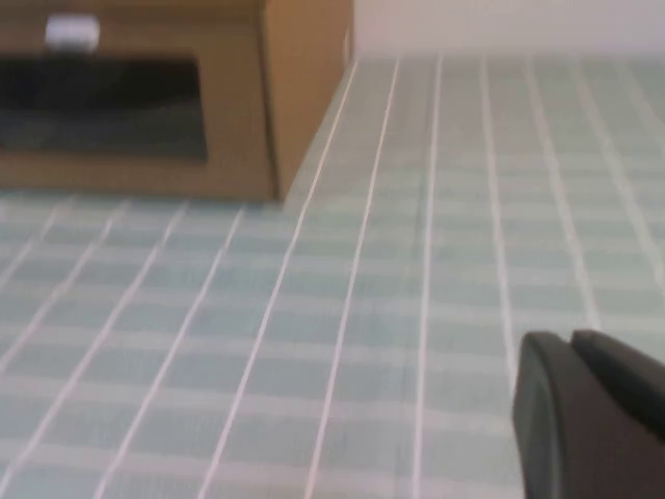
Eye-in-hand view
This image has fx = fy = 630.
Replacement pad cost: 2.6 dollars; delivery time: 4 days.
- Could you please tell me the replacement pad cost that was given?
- The replacement pad cost is 2.6 dollars.
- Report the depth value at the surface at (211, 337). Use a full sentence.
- The estimated depth of the surface at (211, 337) from the camera is 0.379 m.
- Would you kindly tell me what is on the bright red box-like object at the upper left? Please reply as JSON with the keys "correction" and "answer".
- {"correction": "The box-like object at the upper left is brown, not bright red.", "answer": "It has a dark rectangular area on its front and a small whitish patch above it."}
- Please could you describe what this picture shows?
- A blurry view of a pale grey-green surface with a grid of white lines, with a brown box-like object with a dark front area at the upper left and part of a dark gripper at the lower right.
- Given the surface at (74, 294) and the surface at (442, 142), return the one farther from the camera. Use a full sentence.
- Between the surface at (74, 294) and the surface at (442, 142), the greater distance from the camera belongs to the surface at (442, 142).
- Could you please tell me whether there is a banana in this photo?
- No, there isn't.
